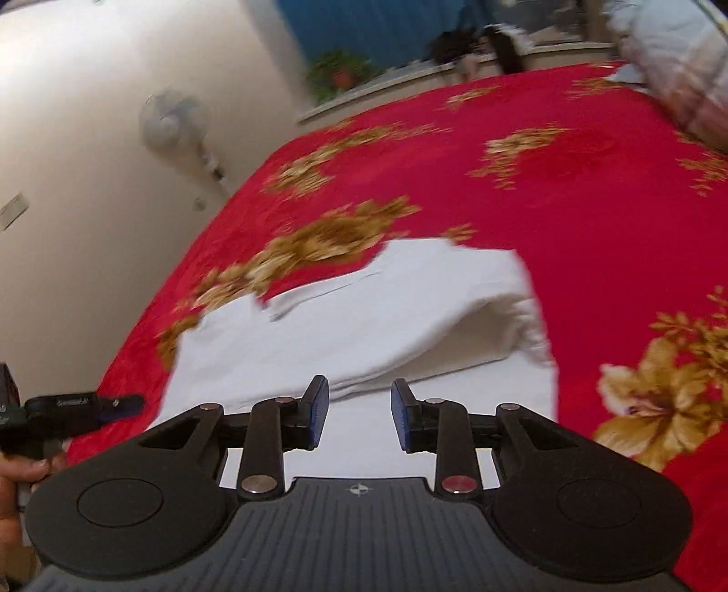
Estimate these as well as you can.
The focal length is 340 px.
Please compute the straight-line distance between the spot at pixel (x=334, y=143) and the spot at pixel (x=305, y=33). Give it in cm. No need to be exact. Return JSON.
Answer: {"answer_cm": 166}
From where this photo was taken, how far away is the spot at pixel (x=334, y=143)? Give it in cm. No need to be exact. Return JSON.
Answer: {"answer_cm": 107}
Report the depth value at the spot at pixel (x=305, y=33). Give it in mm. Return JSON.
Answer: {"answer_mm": 1867}
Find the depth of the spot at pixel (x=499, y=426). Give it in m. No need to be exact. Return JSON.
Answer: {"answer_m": 0.08}
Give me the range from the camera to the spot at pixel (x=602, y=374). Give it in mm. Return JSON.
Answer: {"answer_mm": 230}
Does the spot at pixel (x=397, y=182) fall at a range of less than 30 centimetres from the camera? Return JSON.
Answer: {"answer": false}
